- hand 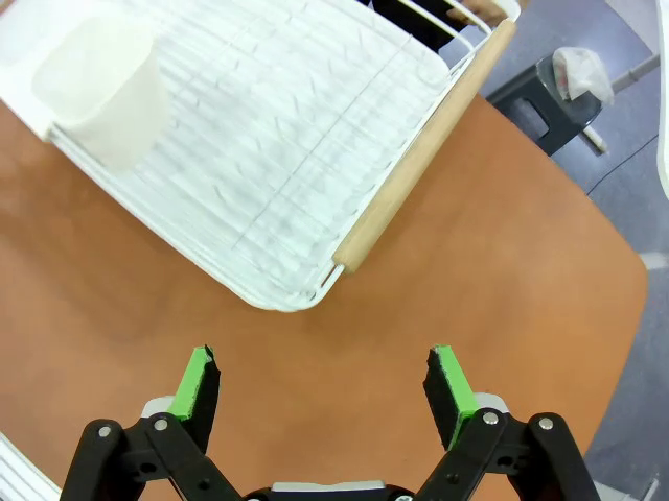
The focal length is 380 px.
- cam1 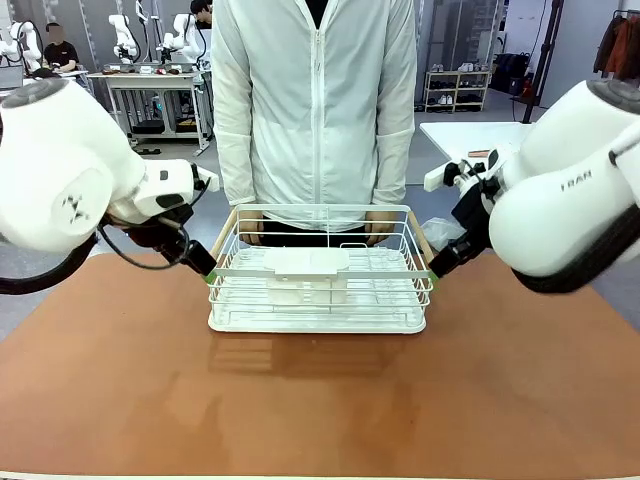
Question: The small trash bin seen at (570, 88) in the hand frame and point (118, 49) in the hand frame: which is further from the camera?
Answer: small trash bin seen at (570, 88) in the hand frame

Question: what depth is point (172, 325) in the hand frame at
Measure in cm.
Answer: 29.4

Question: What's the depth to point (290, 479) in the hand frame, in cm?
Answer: 29.2

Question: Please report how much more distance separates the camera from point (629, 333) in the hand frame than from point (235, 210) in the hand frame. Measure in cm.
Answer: 5.7

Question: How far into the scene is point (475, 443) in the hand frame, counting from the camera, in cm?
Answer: 8.4

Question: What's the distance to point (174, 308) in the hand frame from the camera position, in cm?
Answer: 29.6

